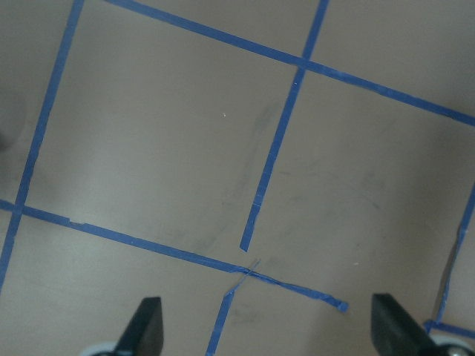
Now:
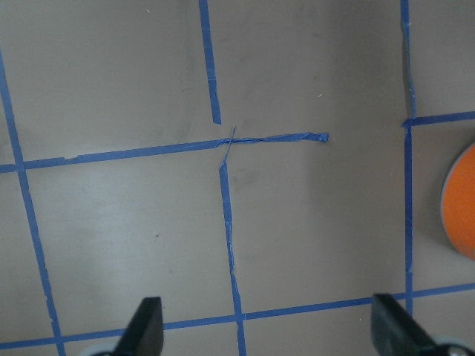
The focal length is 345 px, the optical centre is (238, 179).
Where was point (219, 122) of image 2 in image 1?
[245, 249]
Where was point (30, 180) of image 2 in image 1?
[21, 227]
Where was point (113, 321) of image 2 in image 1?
out of view
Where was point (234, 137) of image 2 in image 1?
[254, 270]
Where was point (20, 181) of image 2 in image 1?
[10, 223]
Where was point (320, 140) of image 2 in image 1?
[338, 307]
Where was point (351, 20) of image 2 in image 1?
[414, 205]
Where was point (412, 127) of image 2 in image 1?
[432, 329]
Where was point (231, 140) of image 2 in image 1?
[249, 272]
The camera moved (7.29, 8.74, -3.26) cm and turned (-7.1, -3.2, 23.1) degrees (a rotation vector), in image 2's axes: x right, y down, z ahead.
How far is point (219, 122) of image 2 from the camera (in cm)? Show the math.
In image 1: (245, 249)
Lens distortion: small
Without the rotation = (245, 249) rotated by (7.1, 3.2, -23.1) degrees = (282, 195)
Parallax in y = 195 - 122 = 73 px
Pixels from centre = 195 - 179 = 16 px
Depth = (focal length * move down - pixels from centre * move ahead) / parallax = (345 * 8.74 - 16 * (-3.26)) / 73 = (3015.3 - (-52.16)) / 73 = 3067.46 / 73 = 42.0 cm
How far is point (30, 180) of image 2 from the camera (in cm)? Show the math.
In image 1: (21, 227)
Lens distortion: small
Without the rotation = (21, 227) rotated by (7.1, 3.2, -23.1) degrees = (77, 257)
Parallax in y = 257 - 180 = 77 px
Pixels from centre = 257 - 179 = 78 px
Depth = (focal length * move down - pixels from centre * move ahead) / parallax = (345 * 8.74 - 78 * (-3.26)) / 77 = (3015.3 - (-254.28)) / 77 = 3269.58 / 77 = 42.5 cm
